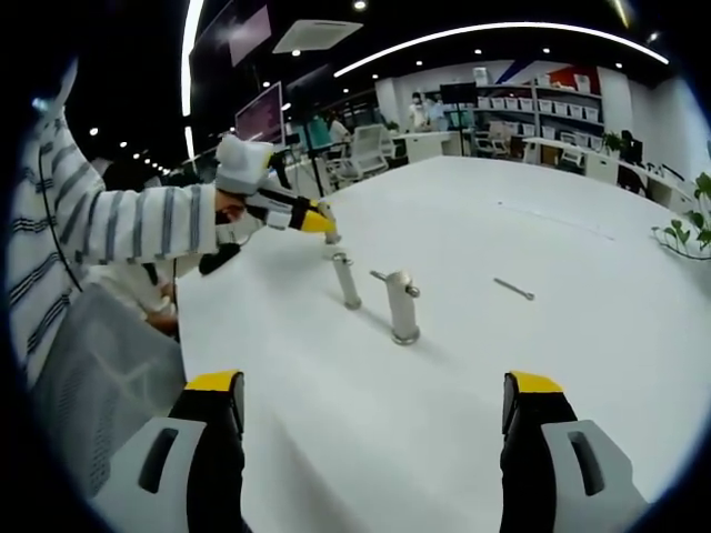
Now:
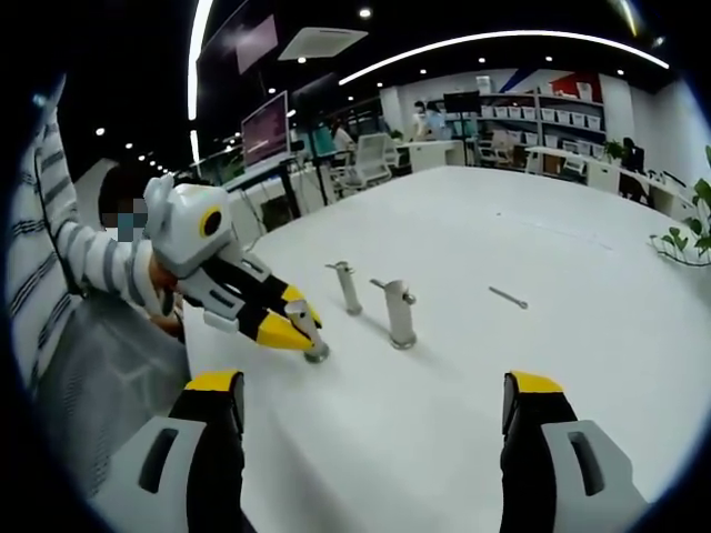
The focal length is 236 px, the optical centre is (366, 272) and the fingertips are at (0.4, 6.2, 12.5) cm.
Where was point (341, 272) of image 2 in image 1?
[339, 264]
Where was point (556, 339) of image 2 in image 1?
[562, 332]
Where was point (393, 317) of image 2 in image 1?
[395, 310]
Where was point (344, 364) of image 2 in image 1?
[345, 360]
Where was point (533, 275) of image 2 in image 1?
[537, 266]
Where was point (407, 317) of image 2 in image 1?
[410, 310]
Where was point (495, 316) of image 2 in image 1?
[500, 308]
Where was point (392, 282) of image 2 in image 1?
[394, 274]
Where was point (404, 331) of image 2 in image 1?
[407, 326]
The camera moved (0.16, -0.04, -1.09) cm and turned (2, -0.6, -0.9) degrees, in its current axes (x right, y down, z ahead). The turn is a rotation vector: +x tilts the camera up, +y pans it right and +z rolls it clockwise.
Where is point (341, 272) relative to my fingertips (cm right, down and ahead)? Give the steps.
Same point in image 1: (339, 264)
Lens distortion: small
Without the rotation = (339, 264) rotated by (-2, 0.6, 0.9) degrees = (342, 272)
Disparity in x = 342 - 341 = 1 px, too small to triangulate
Depth by eye ~ 23.6 cm
Right of the camera = (x - centre x) * depth / focal length = (341 - 366) * 23.6 / 236 = -2.5 cm
Down from the camera = (y - centre y) * depth / focal length = (272 - 272) * 23.6 / 236 = 0.0 cm
From the fingertips = (right, down, depth) - fingertips = (-2.5, 0.0, 23.6) - (0.4, 6.2, 12.5) = (-2.9, -6.2, 11.1) cm
Between the fingers? no
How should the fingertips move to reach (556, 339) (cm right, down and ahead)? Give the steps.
Same point in image 1: (562, 332)
Lens distortion: too large to triangulate
Depth by eye ~ 16.7 cm
Right of the camera ~ 18.4 cm
Down from the camera ~ 6.5 cm
From the fingertips = (right, down, depth) - fingertips = (18.4, 6.5, 16.7) - (0.4, 6.2, 12.5) = (18.0, 0.3, 4.2) cm
Between the fingers? no
